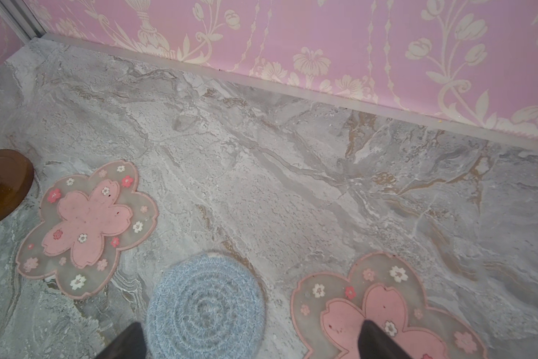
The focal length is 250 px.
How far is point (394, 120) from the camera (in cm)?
31.2
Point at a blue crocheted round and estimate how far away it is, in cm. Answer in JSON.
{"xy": [205, 319], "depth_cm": 22.5}
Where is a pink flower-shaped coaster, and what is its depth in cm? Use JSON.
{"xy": [98, 217], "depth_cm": 28.3}
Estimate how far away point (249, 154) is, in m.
0.306
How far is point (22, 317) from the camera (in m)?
0.239
